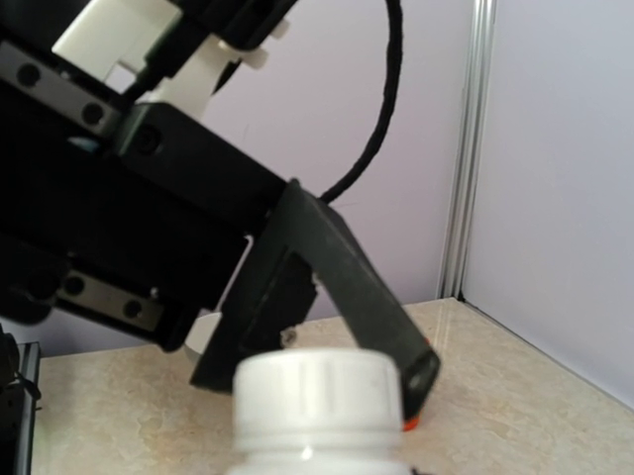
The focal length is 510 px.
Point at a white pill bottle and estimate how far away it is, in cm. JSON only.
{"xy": [318, 413], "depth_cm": 7.1}
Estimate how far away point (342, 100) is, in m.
0.775
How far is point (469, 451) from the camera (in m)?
0.523
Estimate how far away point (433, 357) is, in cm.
9.4
